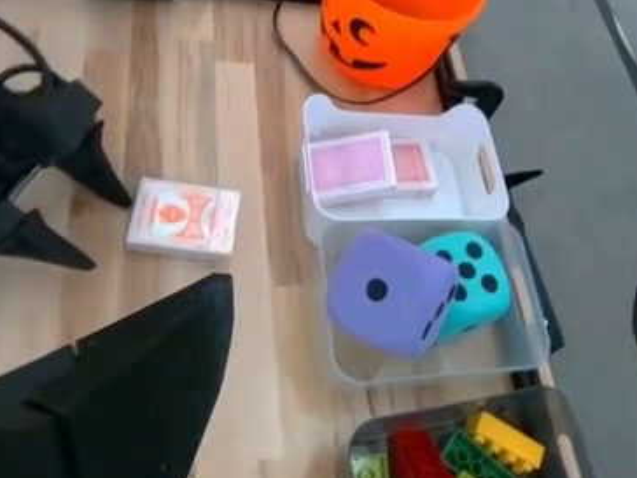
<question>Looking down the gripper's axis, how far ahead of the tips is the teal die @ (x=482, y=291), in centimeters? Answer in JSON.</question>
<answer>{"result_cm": 34.4}</answer>
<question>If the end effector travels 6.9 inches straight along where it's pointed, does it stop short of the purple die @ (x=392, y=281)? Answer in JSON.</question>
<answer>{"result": true}</answer>
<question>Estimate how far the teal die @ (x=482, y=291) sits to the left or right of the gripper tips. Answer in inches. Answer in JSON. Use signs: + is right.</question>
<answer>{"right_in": 3.0}</answer>
